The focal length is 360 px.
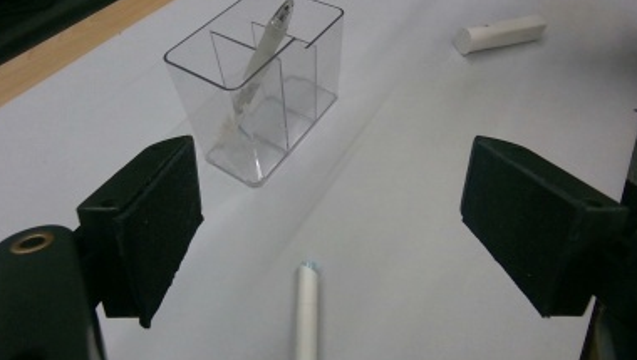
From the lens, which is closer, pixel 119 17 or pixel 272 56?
pixel 272 56

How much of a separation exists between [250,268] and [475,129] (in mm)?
221

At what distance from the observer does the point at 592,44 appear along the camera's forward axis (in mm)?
383

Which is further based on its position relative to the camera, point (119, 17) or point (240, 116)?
point (119, 17)

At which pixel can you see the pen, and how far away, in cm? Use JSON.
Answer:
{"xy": [307, 317], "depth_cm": 21.8}

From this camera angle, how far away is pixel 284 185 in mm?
285

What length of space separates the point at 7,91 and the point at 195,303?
343 mm

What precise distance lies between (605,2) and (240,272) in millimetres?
504

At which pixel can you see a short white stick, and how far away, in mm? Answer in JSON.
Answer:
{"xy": [502, 32], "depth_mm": 366}

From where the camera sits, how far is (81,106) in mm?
337

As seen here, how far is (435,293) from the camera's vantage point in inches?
9.29

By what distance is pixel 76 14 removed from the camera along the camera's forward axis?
1.60 meters

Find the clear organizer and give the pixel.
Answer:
(257, 99)

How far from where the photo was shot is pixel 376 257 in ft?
0.82

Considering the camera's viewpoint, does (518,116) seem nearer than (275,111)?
No

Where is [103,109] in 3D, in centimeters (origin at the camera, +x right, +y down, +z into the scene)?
(-20.5, -6.7, 33.5)

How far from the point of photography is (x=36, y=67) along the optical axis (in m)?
0.40

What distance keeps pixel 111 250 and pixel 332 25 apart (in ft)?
0.77

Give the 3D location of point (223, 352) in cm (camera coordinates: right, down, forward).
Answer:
(-5.7, 10.3, 21.5)

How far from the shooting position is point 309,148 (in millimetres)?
307
